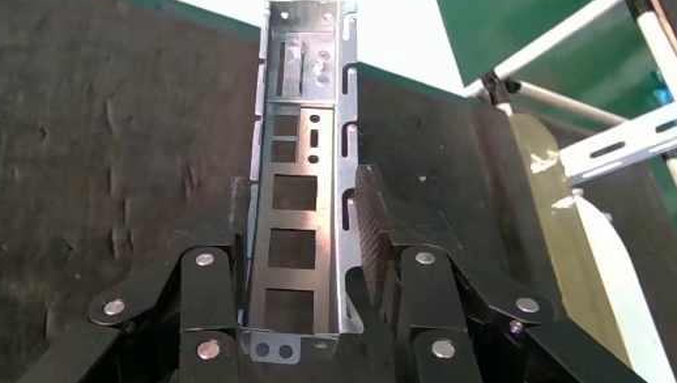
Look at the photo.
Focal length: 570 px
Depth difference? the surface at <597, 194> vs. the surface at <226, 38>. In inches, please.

41.0

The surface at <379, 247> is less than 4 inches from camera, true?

no

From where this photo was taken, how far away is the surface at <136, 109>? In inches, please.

7.4

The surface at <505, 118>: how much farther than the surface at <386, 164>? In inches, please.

2.6

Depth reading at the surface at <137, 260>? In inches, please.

6.6

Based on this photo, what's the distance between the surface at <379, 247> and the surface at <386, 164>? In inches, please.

5.0

